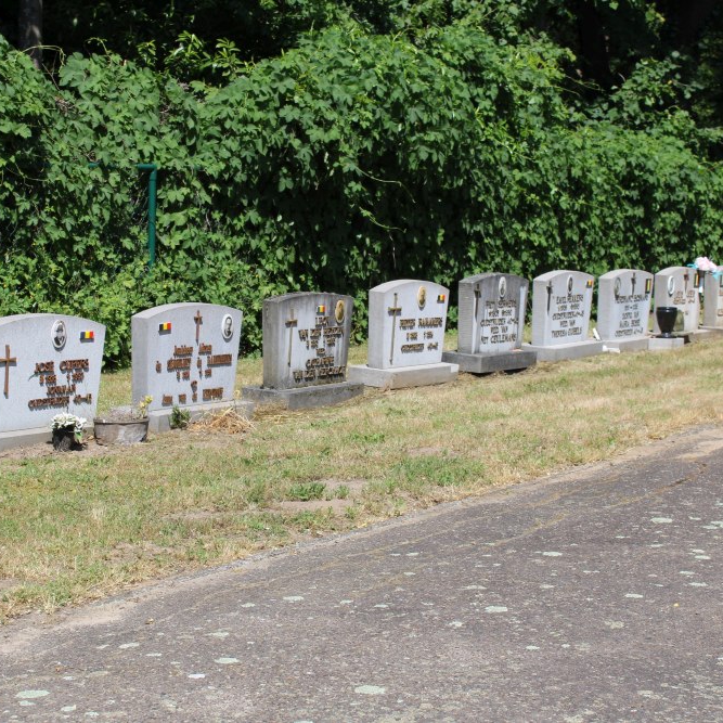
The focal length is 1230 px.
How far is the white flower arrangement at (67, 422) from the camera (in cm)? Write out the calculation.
Endpoints: (52, 419), (84, 430)
Actual size ≈ 26.8 cm
Apparent size = √((84 - 52)² + (430 - 419)²) = 34 px
Depth = focal length · actual size / apparent size = 1230 · 26.8 / 34 = 969.5 cm
